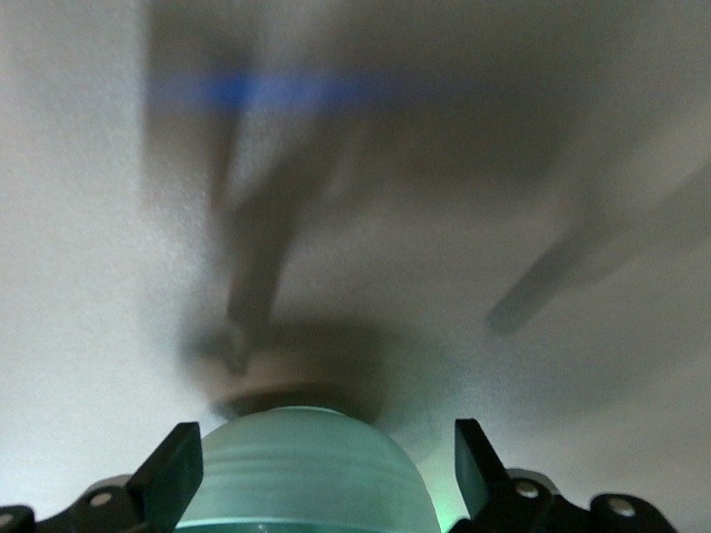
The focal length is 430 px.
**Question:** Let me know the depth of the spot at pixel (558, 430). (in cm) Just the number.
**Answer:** 23

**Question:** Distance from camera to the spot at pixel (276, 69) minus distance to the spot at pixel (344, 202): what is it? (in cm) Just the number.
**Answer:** -3

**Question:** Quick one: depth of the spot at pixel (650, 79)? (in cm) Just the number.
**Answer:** 9

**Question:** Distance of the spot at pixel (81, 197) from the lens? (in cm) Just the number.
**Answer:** 12

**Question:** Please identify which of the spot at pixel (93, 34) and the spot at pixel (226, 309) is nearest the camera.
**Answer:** spot at pixel (93, 34)

